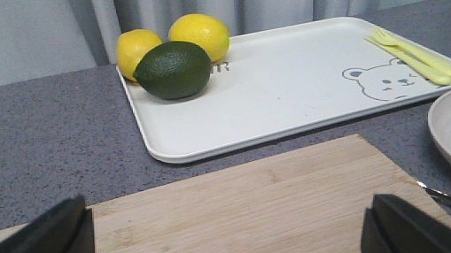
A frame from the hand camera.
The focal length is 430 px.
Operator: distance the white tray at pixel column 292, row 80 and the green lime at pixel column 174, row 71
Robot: 5.9 inches
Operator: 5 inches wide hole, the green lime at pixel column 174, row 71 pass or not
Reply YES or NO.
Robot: YES
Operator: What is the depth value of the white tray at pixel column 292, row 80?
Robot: 20.8 inches
